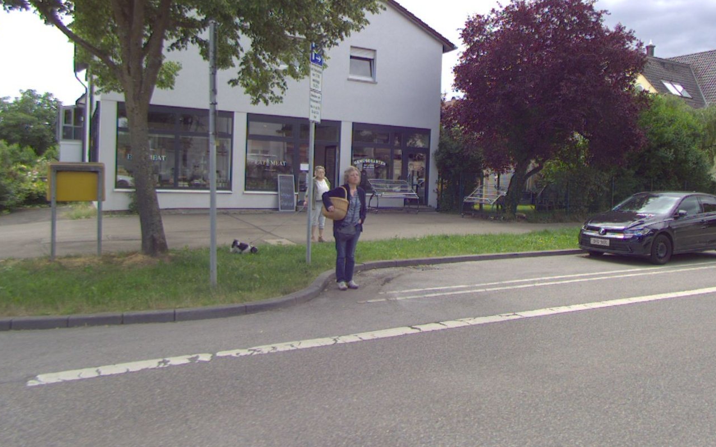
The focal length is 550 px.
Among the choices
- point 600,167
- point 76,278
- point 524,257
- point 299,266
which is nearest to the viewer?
point 76,278

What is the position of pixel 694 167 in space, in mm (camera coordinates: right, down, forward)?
(14443, -2294, 23179)

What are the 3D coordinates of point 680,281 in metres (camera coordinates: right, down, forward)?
(5.13, 0.88, 8.69)

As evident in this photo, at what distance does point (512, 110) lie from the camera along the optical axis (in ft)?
62.5

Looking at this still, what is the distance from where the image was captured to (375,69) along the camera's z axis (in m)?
19.8

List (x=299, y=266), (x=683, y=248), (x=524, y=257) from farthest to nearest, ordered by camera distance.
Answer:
(x=683, y=248)
(x=524, y=257)
(x=299, y=266)

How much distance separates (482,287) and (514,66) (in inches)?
498

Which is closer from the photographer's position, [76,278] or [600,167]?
[76,278]

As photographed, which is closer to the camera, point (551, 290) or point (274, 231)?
point (551, 290)

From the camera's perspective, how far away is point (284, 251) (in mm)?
10248

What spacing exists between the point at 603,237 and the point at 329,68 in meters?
11.2

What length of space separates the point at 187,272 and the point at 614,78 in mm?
17515

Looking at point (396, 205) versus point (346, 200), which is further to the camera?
point (396, 205)

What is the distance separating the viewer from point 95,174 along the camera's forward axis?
29.4 ft

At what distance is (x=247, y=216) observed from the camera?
50.1 ft

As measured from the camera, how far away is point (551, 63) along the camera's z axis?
56.0 ft

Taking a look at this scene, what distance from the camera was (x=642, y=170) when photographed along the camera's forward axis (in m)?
22.5

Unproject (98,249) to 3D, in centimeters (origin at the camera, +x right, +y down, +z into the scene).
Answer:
(-431, 40, 939)

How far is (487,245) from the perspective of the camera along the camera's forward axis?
39.6 feet

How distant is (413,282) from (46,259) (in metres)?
5.55

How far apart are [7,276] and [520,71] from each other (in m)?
15.5

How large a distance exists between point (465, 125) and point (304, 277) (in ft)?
53.9

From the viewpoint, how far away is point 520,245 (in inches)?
477
